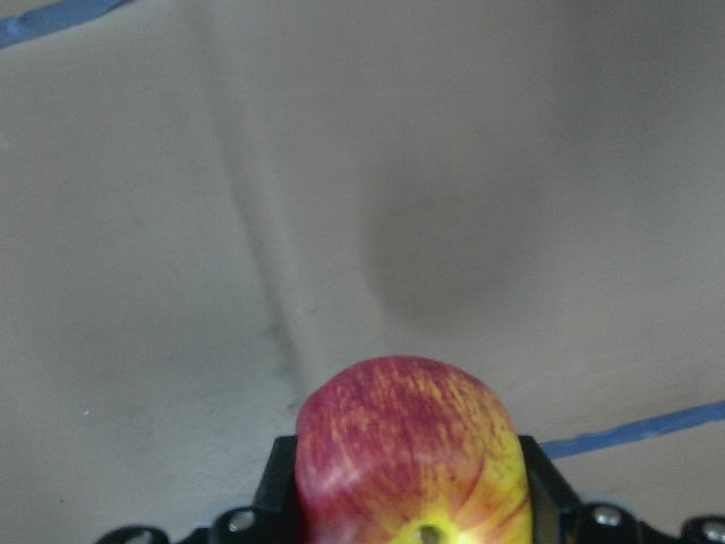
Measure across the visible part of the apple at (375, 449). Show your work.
True size ≈ 5.6 cm
Opposite edges: (297, 449), (520, 449)
Size in pixels = 520 - 297 = 223 px
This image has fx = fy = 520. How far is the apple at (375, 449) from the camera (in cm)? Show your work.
Depth = focal length * true size / size in pixels = 520 * 5.6 / 223 = 13.1 cm
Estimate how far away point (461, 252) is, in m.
0.23
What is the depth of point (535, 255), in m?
0.23
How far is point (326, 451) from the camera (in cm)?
12.8
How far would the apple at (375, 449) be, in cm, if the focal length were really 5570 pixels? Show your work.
Depth = focal length * true size / size in pixels = 5570 * 5.6 / 223 = 139.9 cm
